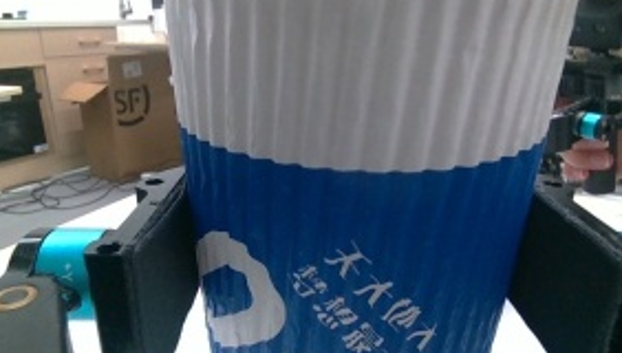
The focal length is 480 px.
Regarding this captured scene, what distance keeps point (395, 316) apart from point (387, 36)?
4.1 centimetres

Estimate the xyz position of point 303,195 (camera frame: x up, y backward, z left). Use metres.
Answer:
(-0.003, -0.066, 0.001)

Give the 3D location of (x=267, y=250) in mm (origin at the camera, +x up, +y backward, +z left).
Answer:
(-11, -71, 6)

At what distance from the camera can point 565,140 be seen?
0.28 meters

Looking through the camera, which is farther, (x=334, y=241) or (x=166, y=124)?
(x=166, y=124)

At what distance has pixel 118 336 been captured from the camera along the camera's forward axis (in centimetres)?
7.1

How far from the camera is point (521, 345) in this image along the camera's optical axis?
0.30 meters

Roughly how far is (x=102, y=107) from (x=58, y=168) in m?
0.50

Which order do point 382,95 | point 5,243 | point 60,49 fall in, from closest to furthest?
point 382,95, point 5,243, point 60,49

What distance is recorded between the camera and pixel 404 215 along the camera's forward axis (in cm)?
6.6

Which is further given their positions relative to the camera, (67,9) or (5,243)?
(67,9)

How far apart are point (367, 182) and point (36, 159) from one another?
283.5 centimetres

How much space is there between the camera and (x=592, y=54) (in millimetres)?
317

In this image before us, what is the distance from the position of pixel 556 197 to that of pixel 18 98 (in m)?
2.77

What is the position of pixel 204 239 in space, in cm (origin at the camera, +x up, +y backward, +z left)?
(-1.1, -8.3, 1.9)

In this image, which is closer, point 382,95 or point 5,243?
point 382,95

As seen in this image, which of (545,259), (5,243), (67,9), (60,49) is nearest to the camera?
(545,259)

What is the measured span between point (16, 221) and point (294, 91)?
7.650 feet

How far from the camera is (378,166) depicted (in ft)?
0.21

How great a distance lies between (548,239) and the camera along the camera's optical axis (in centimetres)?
8.3

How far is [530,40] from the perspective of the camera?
0.204ft

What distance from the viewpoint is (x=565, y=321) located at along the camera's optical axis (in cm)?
7.8

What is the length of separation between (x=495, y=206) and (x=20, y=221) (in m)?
2.33
